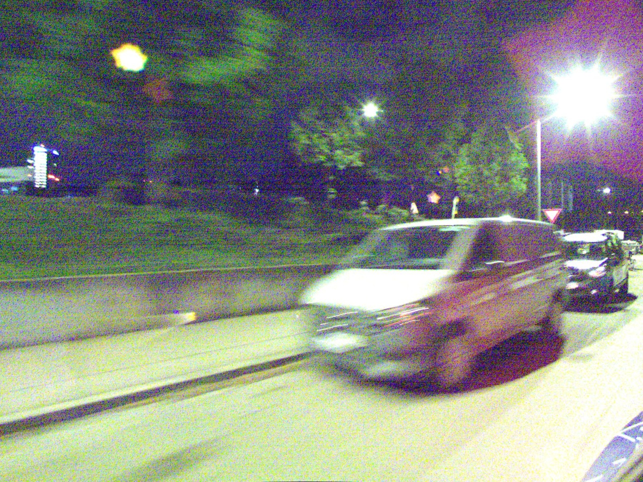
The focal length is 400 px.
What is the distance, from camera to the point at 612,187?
44.0 metres

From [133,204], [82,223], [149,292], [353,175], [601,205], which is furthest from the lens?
[601,205]

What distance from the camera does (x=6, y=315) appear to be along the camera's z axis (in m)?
5.31

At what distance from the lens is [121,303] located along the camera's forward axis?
6259mm

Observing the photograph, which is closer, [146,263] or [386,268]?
[386,268]

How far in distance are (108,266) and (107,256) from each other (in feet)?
1.59

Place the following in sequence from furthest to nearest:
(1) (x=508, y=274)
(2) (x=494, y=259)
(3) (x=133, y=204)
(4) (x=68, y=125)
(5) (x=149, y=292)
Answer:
(3) (x=133, y=204) > (4) (x=68, y=125) > (5) (x=149, y=292) > (1) (x=508, y=274) > (2) (x=494, y=259)

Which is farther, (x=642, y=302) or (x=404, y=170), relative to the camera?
(x=404, y=170)

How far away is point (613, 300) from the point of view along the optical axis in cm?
1015

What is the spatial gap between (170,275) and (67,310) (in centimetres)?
157

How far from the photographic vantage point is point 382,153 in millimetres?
15646

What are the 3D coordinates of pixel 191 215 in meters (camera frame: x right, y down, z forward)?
(-2.84, -0.54, 8.63)

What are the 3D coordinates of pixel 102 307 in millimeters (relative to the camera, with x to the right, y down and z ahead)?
(-3370, 981, 6050)

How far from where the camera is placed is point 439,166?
1605 centimetres

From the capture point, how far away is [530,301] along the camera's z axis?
573 cm

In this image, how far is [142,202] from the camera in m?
9.96

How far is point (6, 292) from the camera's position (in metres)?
5.30

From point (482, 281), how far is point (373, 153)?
11.1 meters

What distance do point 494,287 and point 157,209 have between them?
663 centimetres

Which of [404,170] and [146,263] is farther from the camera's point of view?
[404,170]

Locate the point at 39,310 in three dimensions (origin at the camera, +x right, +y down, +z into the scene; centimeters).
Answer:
(-399, 94, 555)

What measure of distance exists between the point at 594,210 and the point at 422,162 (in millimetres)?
63472

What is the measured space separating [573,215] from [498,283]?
7264cm
